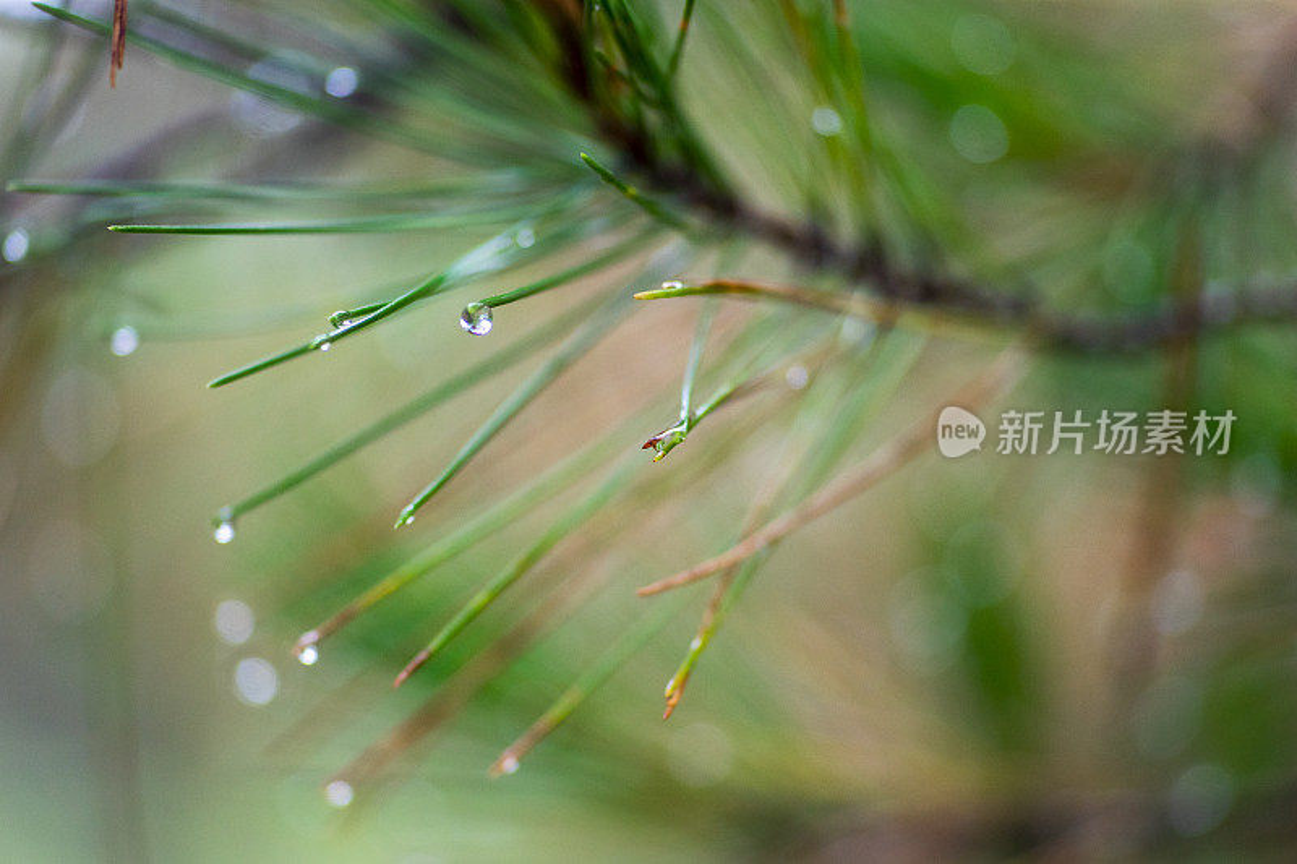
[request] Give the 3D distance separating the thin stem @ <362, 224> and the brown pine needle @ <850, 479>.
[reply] Approx. 9 cm
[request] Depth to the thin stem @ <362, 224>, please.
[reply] Approx. 23 cm
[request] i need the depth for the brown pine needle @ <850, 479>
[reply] Approx. 26 cm
